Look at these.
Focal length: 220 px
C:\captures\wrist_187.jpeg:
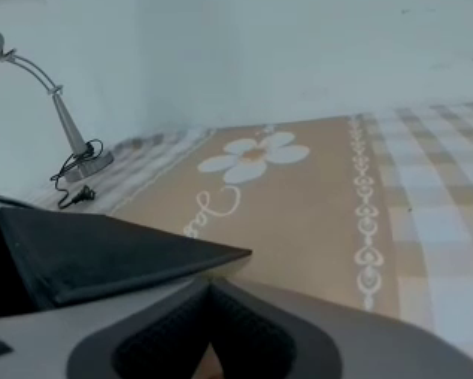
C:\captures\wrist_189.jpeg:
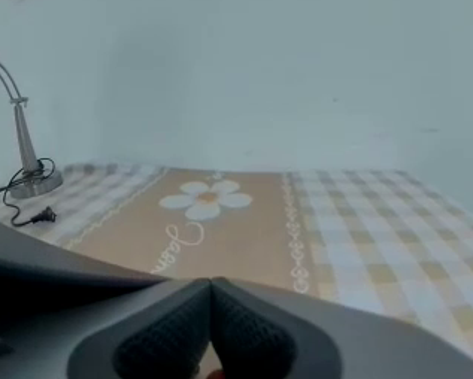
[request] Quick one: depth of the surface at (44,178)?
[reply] 46.9 cm
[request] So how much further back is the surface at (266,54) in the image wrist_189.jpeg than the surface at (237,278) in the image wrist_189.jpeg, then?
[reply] 23.9 cm
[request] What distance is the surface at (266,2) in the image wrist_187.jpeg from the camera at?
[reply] 35.6 cm
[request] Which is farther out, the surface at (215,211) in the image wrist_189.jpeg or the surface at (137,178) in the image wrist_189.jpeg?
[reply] The surface at (137,178) in the image wrist_189.jpeg
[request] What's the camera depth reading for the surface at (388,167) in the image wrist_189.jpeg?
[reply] 54.8 cm
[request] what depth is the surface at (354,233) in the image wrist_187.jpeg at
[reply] 17.0 cm
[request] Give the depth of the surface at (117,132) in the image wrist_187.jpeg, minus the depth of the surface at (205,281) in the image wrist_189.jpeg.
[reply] 59.6 cm
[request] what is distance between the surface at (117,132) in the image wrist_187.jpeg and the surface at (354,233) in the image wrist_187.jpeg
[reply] 77.3 cm
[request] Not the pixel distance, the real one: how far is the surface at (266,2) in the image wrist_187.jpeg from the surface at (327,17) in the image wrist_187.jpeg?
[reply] 12.2 cm
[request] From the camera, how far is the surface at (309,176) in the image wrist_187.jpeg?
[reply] 25.8 cm
